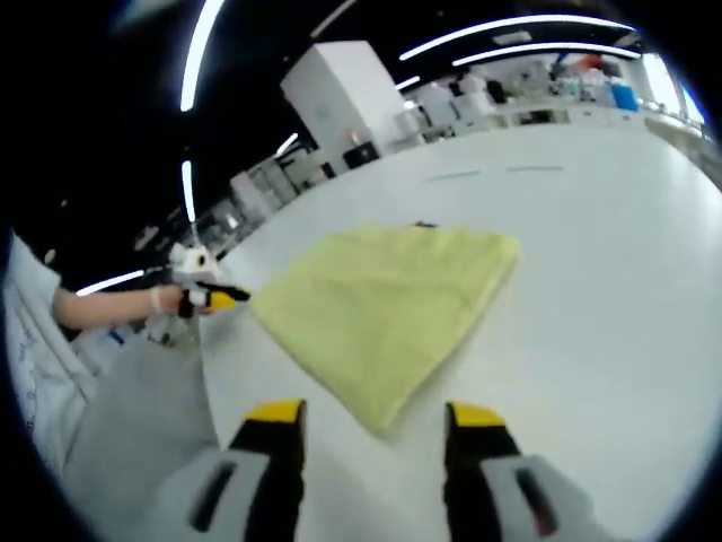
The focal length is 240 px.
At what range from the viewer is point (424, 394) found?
13.7 cm

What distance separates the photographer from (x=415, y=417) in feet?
0.419

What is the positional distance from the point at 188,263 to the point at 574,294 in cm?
53.6

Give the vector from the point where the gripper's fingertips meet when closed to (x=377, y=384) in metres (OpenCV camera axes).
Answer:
(-0.006, 0.010, 0.030)

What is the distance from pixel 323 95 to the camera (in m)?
2.210

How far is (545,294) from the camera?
140 mm

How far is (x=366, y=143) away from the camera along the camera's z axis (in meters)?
2.406

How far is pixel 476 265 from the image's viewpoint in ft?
0.619

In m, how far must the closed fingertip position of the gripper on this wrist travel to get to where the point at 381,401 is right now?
0.024

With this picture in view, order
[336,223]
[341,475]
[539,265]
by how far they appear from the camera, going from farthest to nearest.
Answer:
[336,223]
[539,265]
[341,475]

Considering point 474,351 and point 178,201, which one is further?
point 178,201

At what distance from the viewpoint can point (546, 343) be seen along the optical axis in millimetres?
116

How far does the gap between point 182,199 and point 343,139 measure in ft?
13.798

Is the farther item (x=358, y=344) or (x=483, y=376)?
(x=358, y=344)

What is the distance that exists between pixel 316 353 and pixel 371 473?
0.410 ft

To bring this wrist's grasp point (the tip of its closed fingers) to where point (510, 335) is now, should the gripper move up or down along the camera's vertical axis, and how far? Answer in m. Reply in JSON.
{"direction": "up", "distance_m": 0.026}

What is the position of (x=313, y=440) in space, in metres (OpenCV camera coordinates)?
(-0.041, 0.107, 0.143)

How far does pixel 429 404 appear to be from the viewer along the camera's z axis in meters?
0.130

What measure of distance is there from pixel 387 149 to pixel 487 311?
9.674 feet

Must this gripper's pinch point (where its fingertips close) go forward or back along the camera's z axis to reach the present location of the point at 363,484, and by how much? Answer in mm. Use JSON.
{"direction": "back", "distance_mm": 23}

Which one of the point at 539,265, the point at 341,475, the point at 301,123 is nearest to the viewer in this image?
the point at 341,475

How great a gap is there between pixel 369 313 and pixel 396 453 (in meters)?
0.130

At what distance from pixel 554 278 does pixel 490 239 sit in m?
0.076

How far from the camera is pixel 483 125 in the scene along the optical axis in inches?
65.13

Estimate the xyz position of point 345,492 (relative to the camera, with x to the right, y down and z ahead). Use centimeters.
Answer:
(-1.5, 12.0, 10.4)

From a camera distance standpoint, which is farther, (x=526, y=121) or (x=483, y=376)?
(x=526, y=121)

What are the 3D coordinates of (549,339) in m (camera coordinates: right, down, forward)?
(0.113, 0.030, 0.116)
